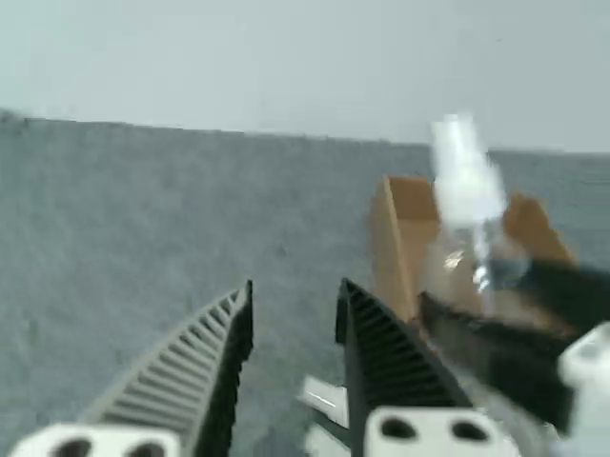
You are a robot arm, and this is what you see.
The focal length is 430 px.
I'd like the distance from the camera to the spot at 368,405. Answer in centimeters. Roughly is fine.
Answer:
8 centimeters.
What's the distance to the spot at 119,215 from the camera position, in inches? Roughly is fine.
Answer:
16 inches.
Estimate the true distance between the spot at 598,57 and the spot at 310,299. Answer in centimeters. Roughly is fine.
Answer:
44 centimeters.
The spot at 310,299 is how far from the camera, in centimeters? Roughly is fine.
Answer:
37 centimeters.
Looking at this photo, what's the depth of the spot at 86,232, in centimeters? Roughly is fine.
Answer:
38 centimeters.
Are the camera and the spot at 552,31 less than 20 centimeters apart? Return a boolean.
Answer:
False
